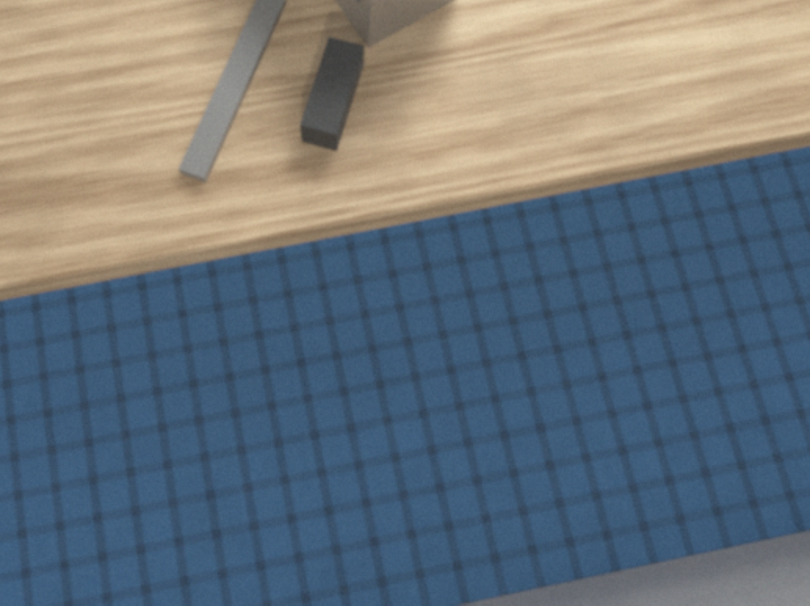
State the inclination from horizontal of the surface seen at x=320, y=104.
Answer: about 0°
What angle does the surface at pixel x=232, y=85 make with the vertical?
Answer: about 90°
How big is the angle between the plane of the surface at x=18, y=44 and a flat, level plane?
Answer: about 0°
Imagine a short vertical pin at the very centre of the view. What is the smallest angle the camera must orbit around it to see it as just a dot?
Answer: about 14°
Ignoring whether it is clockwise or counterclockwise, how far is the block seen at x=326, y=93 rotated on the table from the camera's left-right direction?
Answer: about 75°
